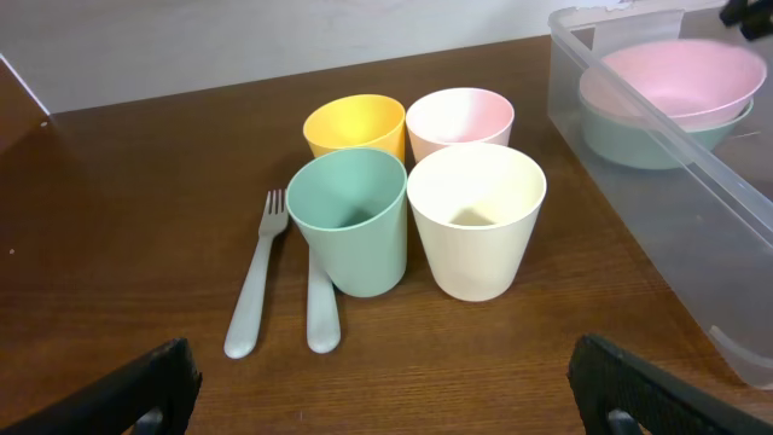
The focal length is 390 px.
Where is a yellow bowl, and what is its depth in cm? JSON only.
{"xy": [360, 120], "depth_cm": 33.0}
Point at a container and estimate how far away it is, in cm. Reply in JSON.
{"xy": [693, 209], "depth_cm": 21.4}
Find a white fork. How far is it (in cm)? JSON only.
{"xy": [245, 320], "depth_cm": 27.2}
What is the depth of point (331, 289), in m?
0.285
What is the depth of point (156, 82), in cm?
60.2
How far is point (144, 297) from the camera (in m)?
0.314
